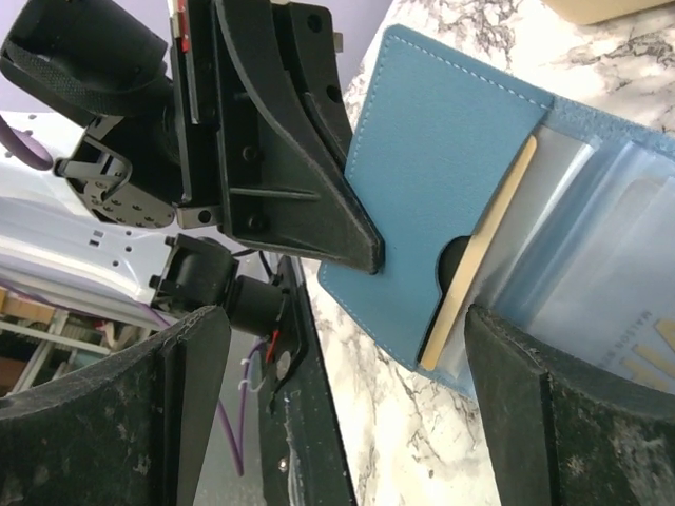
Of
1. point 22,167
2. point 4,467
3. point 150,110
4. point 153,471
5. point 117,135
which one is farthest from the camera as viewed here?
point 22,167

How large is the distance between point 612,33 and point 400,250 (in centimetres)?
19.4

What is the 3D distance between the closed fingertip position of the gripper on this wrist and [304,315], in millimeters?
354

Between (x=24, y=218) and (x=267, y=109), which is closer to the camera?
(x=267, y=109)

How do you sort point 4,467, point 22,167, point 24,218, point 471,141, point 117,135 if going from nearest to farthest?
1. point 4,467
2. point 471,141
3. point 117,135
4. point 22,167
5. point 24,218

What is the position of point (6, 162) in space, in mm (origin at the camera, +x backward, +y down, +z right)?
(-322, -62, -225)

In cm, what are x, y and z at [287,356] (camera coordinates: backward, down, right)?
(-47.2, 10.6, -5.1)

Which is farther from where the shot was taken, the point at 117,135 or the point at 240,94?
the point at 117,135

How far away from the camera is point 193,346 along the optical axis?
0.389 feet

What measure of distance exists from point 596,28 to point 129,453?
295 millimetres

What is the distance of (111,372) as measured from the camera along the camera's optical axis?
0.09m

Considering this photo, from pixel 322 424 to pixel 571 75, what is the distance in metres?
0.31

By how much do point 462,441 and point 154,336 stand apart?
178mm

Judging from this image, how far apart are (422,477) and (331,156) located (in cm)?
18.5

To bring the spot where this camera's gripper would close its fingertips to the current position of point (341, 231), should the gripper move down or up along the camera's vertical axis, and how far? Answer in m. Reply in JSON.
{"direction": "up", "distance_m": 0.028}

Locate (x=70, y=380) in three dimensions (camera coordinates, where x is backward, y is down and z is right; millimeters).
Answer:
(-89, 24, -51)

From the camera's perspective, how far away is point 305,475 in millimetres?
368

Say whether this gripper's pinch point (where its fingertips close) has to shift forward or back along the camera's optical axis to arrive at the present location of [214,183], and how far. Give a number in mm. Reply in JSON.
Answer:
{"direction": "forward", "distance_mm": 62}

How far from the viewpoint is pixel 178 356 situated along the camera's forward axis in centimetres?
11.0

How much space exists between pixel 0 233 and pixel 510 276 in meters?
0.45

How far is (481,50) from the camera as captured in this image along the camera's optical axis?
0.36 m

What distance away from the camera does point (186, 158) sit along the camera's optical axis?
0.20 meters

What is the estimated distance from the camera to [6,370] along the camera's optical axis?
2.51 metres

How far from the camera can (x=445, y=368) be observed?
0.483 ft

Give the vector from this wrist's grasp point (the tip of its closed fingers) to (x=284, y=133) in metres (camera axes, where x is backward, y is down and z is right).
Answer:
(-0.024, -0.065, -0.022)

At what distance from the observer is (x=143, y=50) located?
0.787ft

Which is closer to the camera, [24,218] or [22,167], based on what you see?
[22,167]
